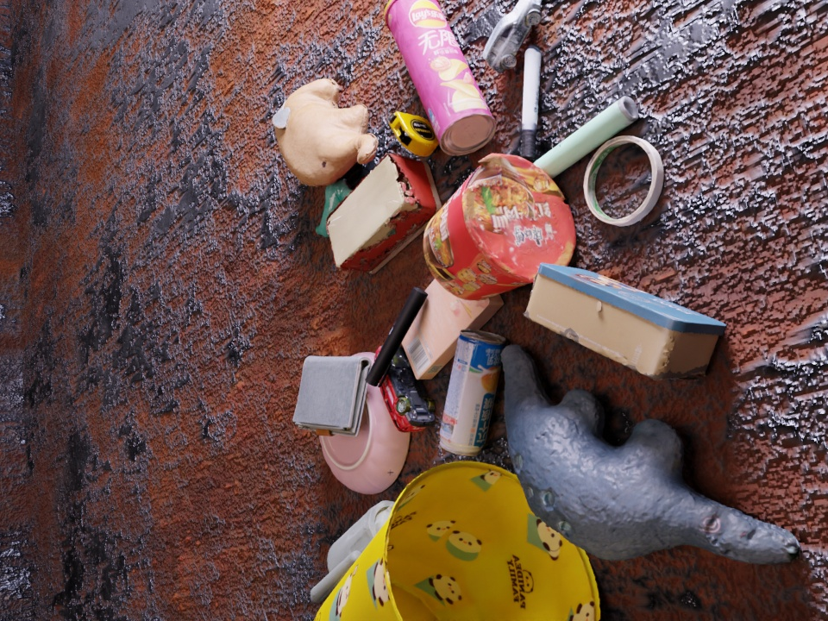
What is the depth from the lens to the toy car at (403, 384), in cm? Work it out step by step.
Edge pixels: (394, 355), (433, 425)
Real size parallel to the image plane ≈ 10.0 cm
Size in pixels = √((433 - 394)² + (425 - 355)²) = 80 px
Focal length ≈ 790 px
Distance = focal length · real size / size in pixels = 790 · 10.0 / 80 = 98.8 cm
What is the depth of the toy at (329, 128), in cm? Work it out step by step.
Edge pixels: (295, 90), (345, 173)
Real size parallel to the image plane ≈ 13.6 cm
Size in pixels = √((345 - 295)² + (173 - 90)²) = 97 px
Distance = focal length · real size / size in pixels = 790 · 13.6 / 97 = 110.8 cm
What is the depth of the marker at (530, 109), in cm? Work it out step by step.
Edge pixels: (533, 45), (527, 158)
Real size parallel to the image plane ≈ 12.2 cm
Size in pixels = √((533 - 527)² + (158 - 45)²) = 113 px
Distance = focal length · real size / size in pixels = 790 · 12.2 / 113 = 85.3 cm
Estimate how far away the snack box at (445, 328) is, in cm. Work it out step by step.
Edge pixels: (500, 295), (419, 379)
Real size parallel to the image plane ≈ 13.9 cm
Size in pixels = √((500 - 419)² + (379 - 295)²) = 117 px
Distance = focal length · real size / size in pixels = 790 · 13.9 / 117 = 93.9 cm
